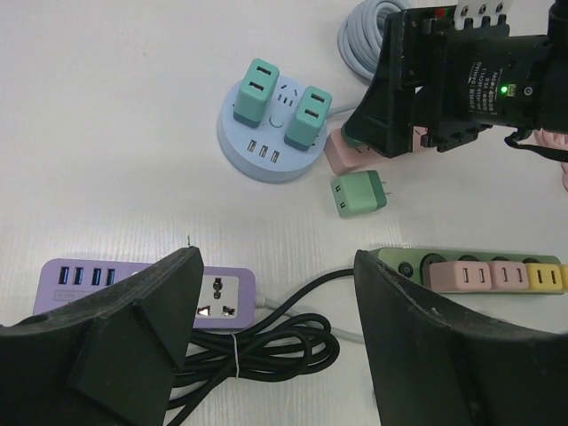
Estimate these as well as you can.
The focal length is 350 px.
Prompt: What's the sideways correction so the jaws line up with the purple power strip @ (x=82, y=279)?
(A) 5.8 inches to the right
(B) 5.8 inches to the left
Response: (B) 5.8 inches to the left

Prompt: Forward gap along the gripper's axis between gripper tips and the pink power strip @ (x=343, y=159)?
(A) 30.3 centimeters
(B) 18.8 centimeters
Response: (B) 18.8 centimeters

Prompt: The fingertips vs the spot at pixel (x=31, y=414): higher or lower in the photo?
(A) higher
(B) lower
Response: (A) higher

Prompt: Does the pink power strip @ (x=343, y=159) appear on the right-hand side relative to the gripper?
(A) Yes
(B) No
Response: (A) Yes

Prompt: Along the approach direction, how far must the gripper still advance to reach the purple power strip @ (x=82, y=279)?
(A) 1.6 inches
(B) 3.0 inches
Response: (A) 1.6 inches

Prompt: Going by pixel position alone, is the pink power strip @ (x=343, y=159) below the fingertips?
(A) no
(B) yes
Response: (A) no

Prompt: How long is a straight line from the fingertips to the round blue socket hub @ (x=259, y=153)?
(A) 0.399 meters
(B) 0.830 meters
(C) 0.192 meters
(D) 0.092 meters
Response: (C) 0.192 meters

